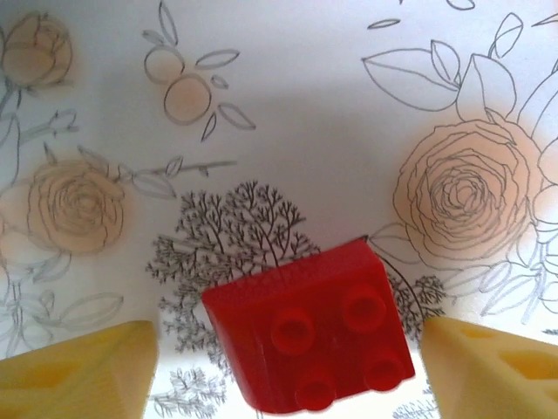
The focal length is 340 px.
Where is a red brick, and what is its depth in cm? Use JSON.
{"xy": [309, 341], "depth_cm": 7.7}
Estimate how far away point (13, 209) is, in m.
0.09
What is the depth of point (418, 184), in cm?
9.0
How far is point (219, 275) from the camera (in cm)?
9.6
